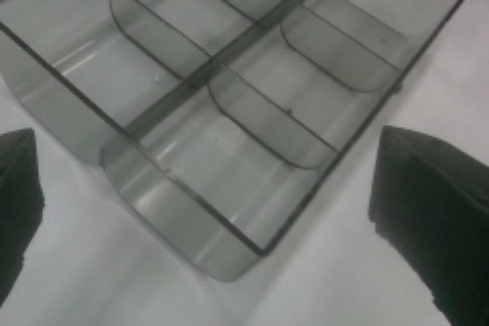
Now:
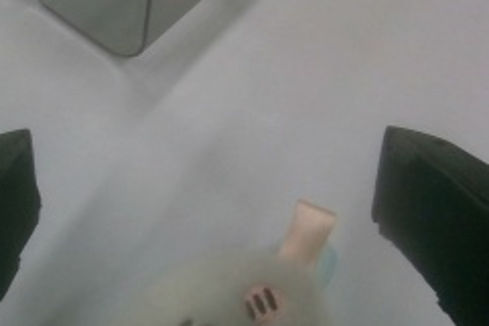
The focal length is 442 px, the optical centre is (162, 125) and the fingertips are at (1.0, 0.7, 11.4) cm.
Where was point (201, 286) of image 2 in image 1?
out of view
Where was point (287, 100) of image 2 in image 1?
out of view
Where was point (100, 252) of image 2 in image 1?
out of view
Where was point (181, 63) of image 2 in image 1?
[265, 275]
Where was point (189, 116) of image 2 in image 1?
out of view
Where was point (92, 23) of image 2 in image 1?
[173, 228]
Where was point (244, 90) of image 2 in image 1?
[329, 312]
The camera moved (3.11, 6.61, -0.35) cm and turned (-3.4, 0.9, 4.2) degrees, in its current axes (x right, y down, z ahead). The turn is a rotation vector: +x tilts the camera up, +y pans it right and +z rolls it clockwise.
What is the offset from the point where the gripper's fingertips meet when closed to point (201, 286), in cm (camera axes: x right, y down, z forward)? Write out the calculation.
Match in image 1: out of view, so can't triangulate
Depth ~ 8.3 cm
Right of the camera = (x - centre x) * depth / focal length = (201 - 162) * 8.3 / 442 = 0.7 cm
Down from the camera = (y - centre y) * depth / focal length = (286 - 125) * 8.3 / 442 = 3.0 cm
From the fingertips = (right, down, depth) - fingertips = (0.7, 3.0, 8.3) - (1.0, 0.7, 11.4) = (-0.3, 2.3, -3.1) cm
Between the fingers? maybe
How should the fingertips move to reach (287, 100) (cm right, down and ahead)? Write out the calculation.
Match in image 1: out of view, so can't triangulate
Depth ~ 16.4 cm
Right of the camera = (x - centre x) * depth / focal length = (287 - 162) * 16.4 / 442 = 4.6 cm
Down from the camera = (y - centre y) * depth / focal length = (100 - 125) * 16.4 / 442 = -0.9 cm
From the fingertips = (right, down, depth) - fingertips = (4.6, -0.9, 16.4) - (1.0, 0.7, 11.4) = (3.6, -1.6, 5.0) cm
Between the fingers? no
